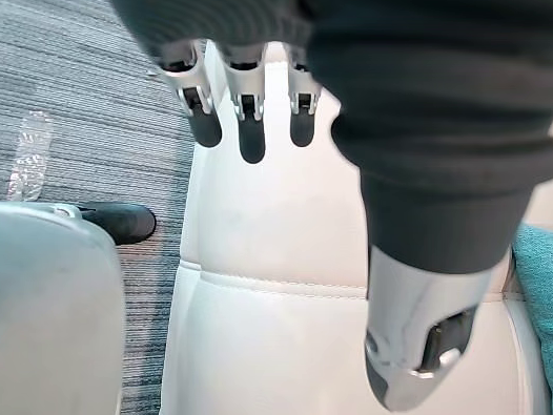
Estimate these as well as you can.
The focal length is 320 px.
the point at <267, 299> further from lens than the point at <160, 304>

no

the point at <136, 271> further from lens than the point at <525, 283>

yes

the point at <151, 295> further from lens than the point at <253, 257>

yes

